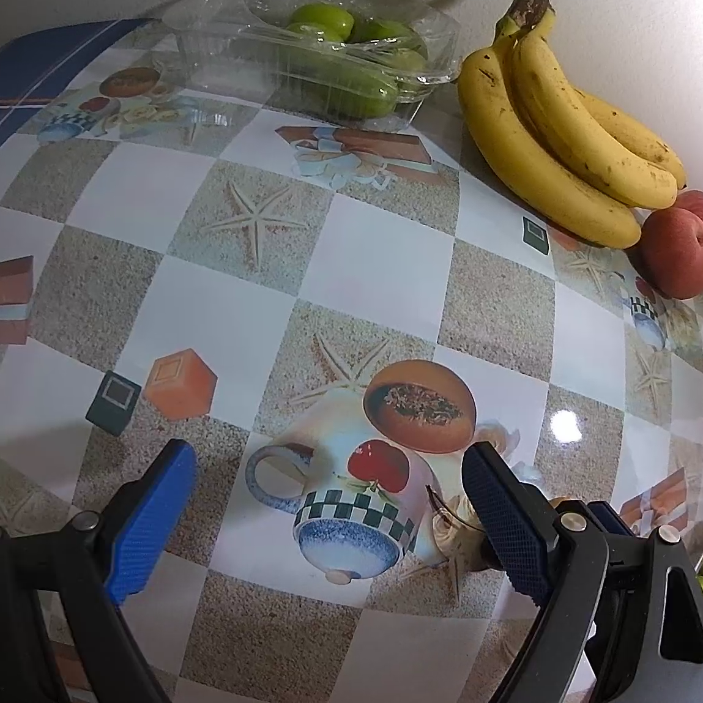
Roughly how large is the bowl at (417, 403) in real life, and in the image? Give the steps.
True size ≈ 4.1 cm
Opposite edges: (419, 360), (419, 451)
Size in the image = 451 − 360 = 91 px
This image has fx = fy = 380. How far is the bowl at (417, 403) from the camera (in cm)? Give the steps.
Depth = focal length × true size ÷ size in the image = 380 × 4.1 ÷ 91 = 17.1 cm
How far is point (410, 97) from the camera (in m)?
0.180
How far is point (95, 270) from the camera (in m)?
0.157
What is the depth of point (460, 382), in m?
0.165
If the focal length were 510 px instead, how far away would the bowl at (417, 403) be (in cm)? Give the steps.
Depth = focal length × true size ÷ size in the image = 510 × 4.1 ÷ 91 = 23.0 cm
